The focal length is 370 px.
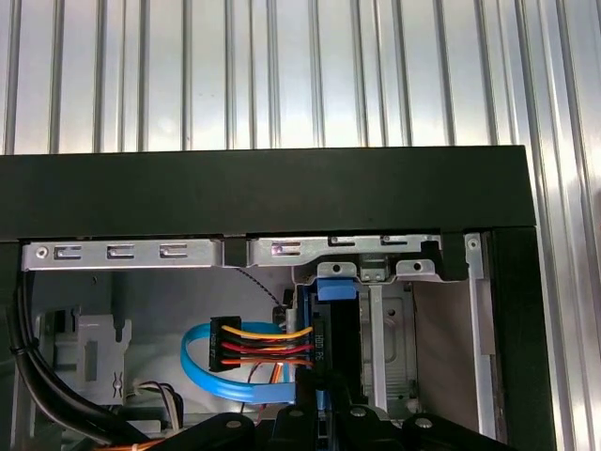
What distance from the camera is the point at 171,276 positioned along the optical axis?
0.317 meters

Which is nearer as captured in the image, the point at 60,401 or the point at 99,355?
the point at 60,401

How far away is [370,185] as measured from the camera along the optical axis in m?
0.153

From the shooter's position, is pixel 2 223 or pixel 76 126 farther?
pixel 76 126

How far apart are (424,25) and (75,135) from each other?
13.38 inches

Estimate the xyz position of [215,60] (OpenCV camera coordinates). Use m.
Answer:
(-0.079, -0.157, 0.343)

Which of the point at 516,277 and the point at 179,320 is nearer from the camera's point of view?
the point at 516,277

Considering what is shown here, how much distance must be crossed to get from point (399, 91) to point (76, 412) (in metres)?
0.342

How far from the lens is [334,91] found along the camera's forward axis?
0.341m

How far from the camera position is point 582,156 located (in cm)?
33.4

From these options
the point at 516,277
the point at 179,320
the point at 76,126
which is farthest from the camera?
the point at 76,126

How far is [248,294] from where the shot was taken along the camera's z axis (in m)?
0.316

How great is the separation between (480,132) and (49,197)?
1.099ft

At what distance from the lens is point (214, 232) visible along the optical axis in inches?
5.93

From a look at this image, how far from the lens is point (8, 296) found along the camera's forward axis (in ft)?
0.495

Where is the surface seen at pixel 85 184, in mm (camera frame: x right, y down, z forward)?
(-88, -19, 152)

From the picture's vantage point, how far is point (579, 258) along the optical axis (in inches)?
12.80

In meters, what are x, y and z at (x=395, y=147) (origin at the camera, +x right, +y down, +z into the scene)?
(0.040, -0.034, 0.155)

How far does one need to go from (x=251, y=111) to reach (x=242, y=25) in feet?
0.279

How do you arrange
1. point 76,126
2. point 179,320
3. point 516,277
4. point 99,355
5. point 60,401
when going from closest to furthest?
1. point 516,277
2. point 60,401
3. point 99,355
4. point 179,320
5. point 76,126

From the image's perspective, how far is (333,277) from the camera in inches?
6.44

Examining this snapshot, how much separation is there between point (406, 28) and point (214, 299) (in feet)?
1.002

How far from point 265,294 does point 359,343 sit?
162 mm
